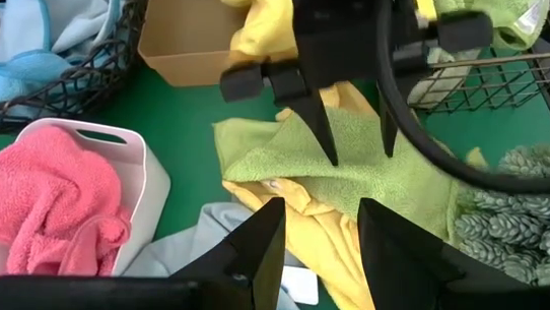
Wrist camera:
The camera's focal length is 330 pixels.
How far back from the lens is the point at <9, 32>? It's about 0.357 m away.
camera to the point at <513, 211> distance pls Roughly 0.228 m from the viewpoint.
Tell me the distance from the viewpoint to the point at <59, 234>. That's 0.292 m.
